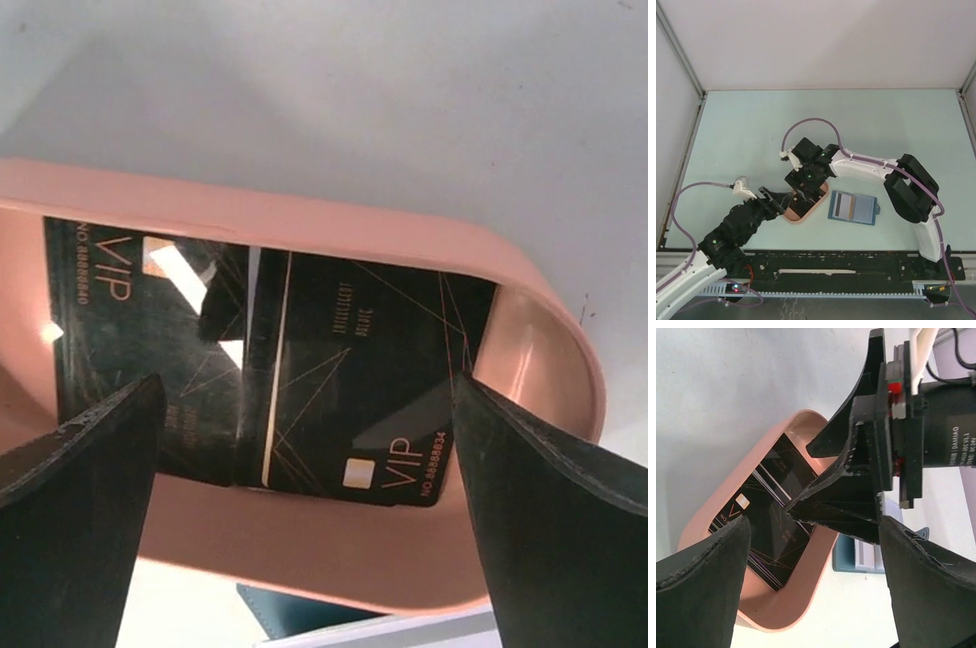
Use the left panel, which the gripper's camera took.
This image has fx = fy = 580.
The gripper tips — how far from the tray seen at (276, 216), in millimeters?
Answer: roughly 45 millimeters
